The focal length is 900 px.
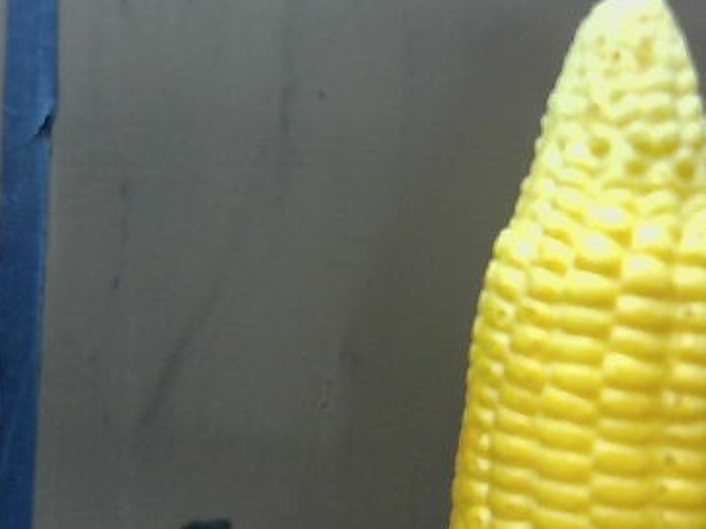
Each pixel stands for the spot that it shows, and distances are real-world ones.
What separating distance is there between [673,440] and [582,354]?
0.051ft

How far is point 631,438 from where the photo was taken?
0.112 meters

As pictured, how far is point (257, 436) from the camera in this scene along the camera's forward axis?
0.172 m

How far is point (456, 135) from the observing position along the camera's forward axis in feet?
0.492

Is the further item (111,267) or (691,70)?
(111,267)

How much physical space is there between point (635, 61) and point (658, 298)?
0.031m

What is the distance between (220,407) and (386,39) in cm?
7.5

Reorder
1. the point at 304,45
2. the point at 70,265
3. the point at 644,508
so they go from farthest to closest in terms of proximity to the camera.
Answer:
the point at 70,265, the point at 304,45, the point at 644,508

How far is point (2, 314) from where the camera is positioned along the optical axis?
180 millimetres

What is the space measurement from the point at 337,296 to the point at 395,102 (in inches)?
1.43

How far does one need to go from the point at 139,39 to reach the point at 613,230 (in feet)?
0.304

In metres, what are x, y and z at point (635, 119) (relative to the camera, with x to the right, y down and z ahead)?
(0.037, -0.019, 0.113)

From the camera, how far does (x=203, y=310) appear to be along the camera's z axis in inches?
6.67

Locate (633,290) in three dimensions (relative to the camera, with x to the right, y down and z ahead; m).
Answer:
(0.035, 0.003, 0.112)

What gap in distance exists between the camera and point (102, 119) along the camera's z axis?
166 millimetres

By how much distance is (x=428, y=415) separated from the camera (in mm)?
162

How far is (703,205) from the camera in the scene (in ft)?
0.375

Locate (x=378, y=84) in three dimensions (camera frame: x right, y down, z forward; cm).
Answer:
(0.4, -3.1, 15.1)

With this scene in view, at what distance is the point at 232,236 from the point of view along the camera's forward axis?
165mm

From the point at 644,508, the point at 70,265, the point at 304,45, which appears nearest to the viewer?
the point at 644,508

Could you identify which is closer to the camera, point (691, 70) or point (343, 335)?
point (691, 70)

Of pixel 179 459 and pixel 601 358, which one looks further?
pixel 179 459

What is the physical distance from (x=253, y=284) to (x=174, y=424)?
0.033 meters
